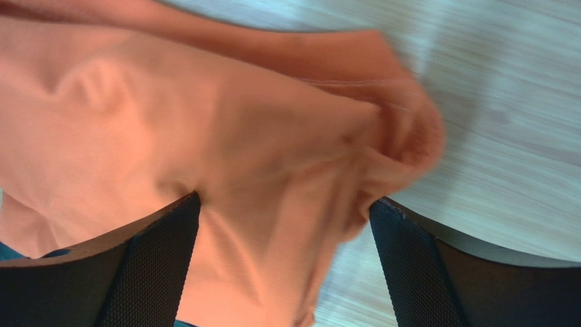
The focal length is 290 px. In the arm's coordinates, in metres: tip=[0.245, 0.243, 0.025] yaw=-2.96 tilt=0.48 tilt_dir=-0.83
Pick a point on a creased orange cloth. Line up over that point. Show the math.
Creased orange cloth: pixel (166, 103)
Going straight down, the gripper lands at: (285, 196)
Gap right in the picture ~ -0.056 m
Gap up in the picture ~ 0.045 m
Picture right, in the arm's axes = (cos(yaw), sin(yaw)) = (cos(-2.96), sin(-2.96)) = (-0.984, -0.181)
Picture up, in the arm's axes = (-sin(yaw), cos(yaw)) = (0.181, -0.984)
Move = gap right * picture right + gap up * picture up = -0.056 * (-0.984, -0.181) + 0.045 * (0.181, -0.984) = (0.063, -0.034) m
New position = tip + move = (0.245, 0.243) + (0.063, -0.034) = (0.308, 0.209) m
Length of the move = sqrt(0.063**2 + (-0.034)**2) = 0.072 m
Lined up before moving (within 0.02 m)? 0.072 >= 0.02, so no
